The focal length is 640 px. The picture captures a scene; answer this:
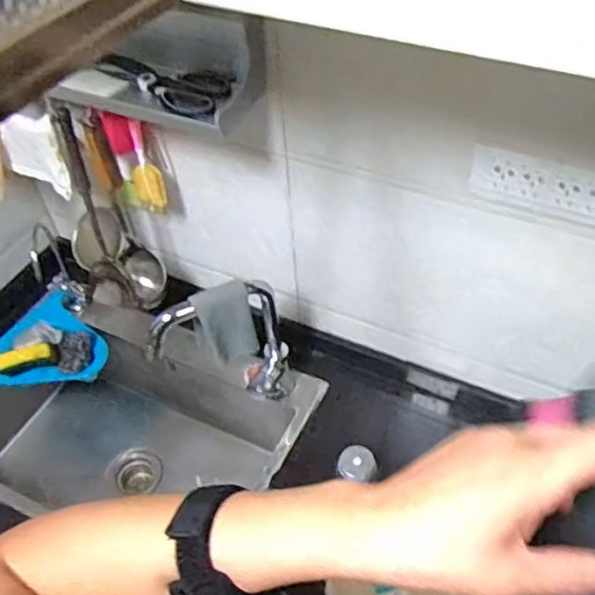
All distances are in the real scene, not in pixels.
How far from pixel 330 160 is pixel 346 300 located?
0.924 ft

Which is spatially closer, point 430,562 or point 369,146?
point 430,562

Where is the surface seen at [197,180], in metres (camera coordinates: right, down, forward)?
(-0.164, -0.192, 1.069)

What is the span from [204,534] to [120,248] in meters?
0.873

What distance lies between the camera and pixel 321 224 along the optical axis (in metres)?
1.000

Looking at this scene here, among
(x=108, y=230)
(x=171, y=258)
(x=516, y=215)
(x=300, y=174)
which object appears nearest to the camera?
(x=516, y=215)

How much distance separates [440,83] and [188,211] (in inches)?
20.84

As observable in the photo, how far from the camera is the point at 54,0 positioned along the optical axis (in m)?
0.401

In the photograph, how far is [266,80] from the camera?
0.836m

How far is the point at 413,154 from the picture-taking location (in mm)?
832

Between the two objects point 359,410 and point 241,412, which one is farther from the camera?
point 241,412

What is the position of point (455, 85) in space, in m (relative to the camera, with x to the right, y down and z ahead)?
(0.179, -0.240, 0.741)

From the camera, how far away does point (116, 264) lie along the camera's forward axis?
108.9cm

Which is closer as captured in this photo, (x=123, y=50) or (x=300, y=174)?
(x=123, y=50)

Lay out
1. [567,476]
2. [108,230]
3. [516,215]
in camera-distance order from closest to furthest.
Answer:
[567,476] → [516,215] → [108,230]

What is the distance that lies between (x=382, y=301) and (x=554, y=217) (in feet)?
1.127

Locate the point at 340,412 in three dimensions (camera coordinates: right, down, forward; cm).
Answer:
(7.9, 21.0, 114.2)

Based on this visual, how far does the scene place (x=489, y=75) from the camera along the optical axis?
2.361ft

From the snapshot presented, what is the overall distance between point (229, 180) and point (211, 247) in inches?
7.12

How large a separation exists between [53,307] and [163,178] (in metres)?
0.419

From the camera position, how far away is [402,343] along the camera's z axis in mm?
1097

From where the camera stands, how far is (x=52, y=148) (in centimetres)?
95.3

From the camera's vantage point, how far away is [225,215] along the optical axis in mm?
1105
